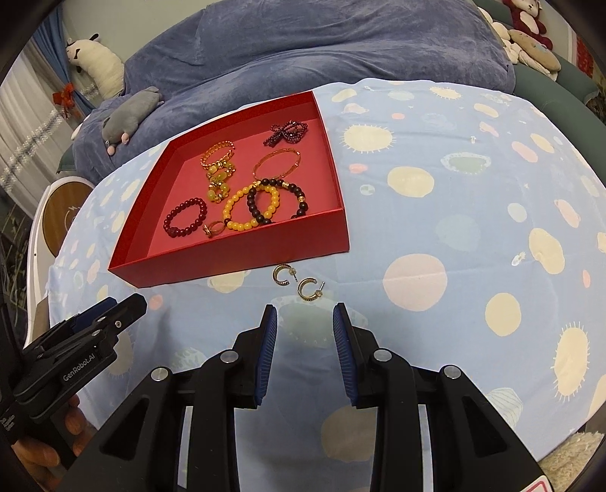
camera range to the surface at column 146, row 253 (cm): 24.4
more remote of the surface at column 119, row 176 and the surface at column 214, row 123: surface at column 119, row 176
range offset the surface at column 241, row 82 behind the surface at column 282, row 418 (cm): 57.9
